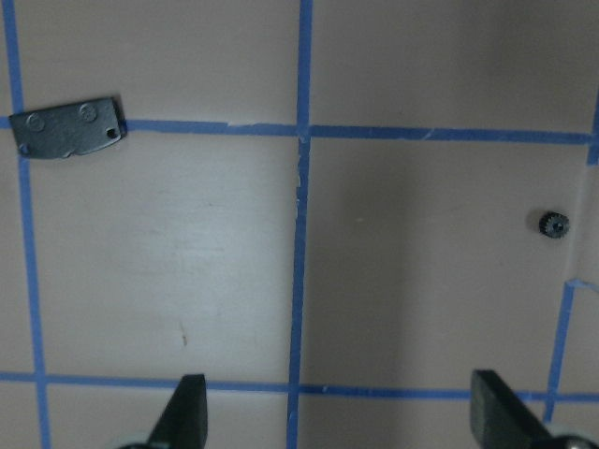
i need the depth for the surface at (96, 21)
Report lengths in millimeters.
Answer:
about 348 mm
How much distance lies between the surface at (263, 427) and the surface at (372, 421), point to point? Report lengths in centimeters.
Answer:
about 10.7 cm
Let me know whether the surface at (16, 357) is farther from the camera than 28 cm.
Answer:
yes
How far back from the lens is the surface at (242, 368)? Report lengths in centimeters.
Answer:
about 41.1 cm
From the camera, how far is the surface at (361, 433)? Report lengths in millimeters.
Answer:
about 424 mm
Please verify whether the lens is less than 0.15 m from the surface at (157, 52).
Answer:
no
